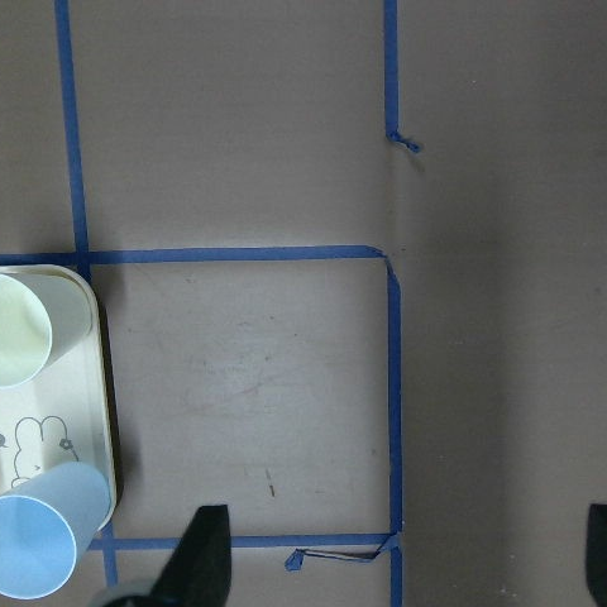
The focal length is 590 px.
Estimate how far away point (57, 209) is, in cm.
45.0
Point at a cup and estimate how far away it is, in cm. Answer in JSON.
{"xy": [29, 534], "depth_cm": 45.2}
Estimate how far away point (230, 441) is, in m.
0.478
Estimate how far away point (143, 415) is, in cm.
47.5
